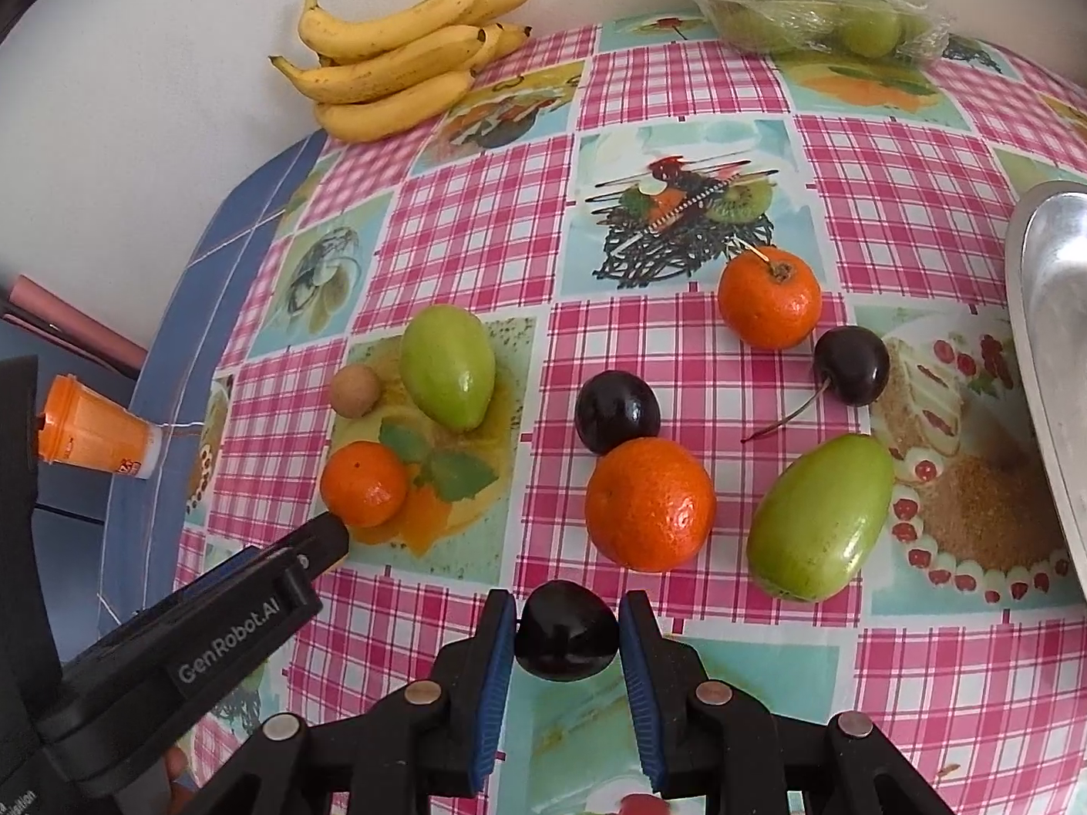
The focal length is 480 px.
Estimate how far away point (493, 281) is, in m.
0.215
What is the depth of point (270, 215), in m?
0.363
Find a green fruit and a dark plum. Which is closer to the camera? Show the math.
Green fruit: pixel (820, 518), depth: about 11.1 cm
Dark plum: pixel (614, 410), depth: about 15.1 cm
Compare the depths: 11.1 < 15.1
Answer: green fruit
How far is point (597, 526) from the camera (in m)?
0.137
